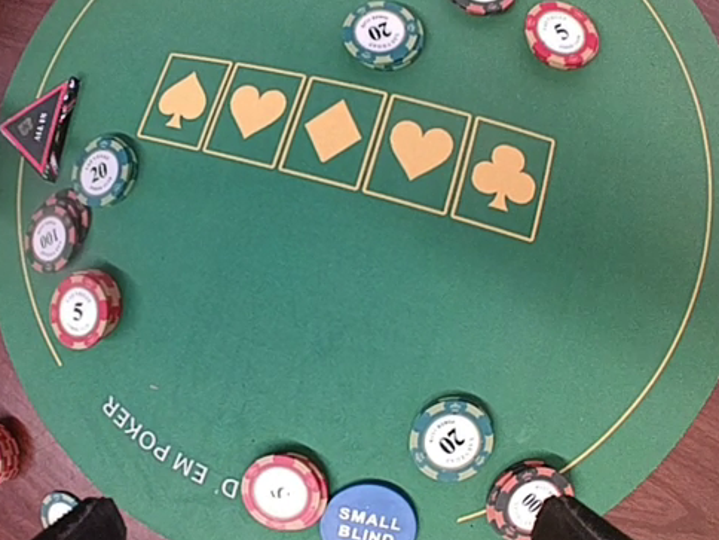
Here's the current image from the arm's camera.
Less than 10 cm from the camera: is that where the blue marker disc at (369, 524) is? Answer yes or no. No
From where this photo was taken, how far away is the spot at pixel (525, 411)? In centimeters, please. 23.1 cm
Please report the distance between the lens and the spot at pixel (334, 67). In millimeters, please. 258 mm
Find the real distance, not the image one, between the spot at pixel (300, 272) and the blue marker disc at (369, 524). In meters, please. 0.130 m
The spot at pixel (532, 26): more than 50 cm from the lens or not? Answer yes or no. No
